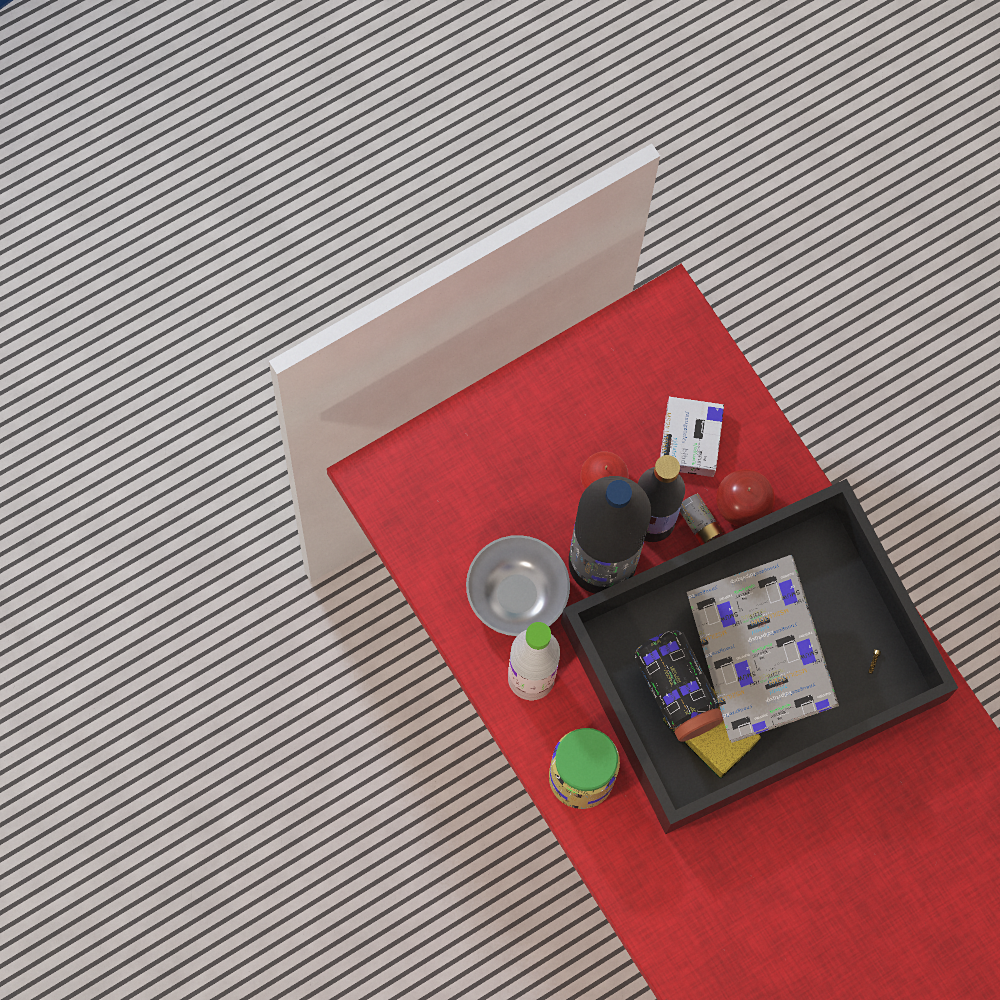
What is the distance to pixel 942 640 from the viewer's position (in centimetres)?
429.6

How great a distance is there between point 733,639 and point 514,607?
0.945 ft

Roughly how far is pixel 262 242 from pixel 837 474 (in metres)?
1.030

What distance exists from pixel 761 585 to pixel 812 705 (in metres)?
0.172

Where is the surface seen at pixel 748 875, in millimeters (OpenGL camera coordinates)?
(309, -467, -3316)

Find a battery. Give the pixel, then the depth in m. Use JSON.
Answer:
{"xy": [700, 519], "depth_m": 3.412}

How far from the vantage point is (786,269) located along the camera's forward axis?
4471 millimetres

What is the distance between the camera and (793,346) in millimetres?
4432

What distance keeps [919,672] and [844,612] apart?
4.77 inches

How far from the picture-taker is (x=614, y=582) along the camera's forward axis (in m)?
3.360

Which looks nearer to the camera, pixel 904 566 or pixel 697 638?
pixel 697 638

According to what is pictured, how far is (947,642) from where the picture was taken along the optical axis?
169.10 inches

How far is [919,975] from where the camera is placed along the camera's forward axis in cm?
328.7

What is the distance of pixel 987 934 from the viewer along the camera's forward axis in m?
3.303

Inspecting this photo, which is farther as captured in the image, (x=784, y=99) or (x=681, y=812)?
(x=784, y=99)

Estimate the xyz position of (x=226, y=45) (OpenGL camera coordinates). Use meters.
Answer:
(-0.467, 0.777, -4.561)

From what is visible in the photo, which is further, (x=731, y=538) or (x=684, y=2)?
(x=684, y=2)

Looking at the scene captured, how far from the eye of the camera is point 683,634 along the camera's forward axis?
331.2 centimetres
